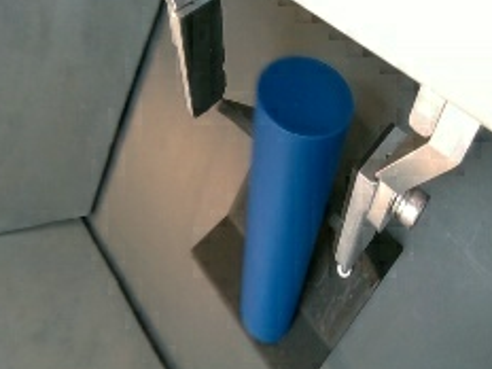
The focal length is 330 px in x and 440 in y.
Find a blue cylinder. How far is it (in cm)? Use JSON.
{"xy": [304, 109], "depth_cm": 13.0}
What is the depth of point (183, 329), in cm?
33.6
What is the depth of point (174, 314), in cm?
34.1
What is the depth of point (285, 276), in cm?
18.5
